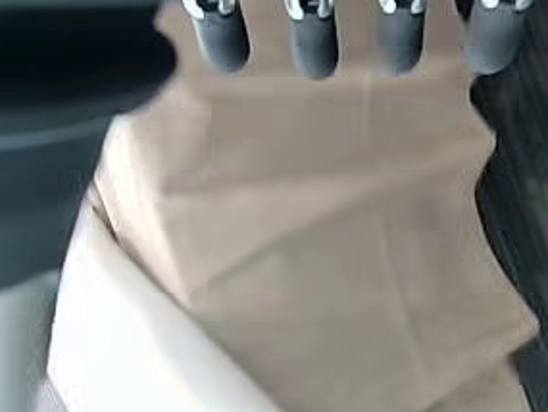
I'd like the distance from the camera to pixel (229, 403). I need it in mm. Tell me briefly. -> 506 millimeters.
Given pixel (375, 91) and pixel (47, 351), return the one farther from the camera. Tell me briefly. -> That would be pixel (375, 91).
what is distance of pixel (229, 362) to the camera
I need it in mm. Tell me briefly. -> Close to 538 millimeters.
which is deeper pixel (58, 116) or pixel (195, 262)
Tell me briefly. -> My answer is pixel (195, 262).
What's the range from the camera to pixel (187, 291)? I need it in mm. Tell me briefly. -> Looks like 543 millimeters.
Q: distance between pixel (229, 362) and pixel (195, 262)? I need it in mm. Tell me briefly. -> 92 millimeters
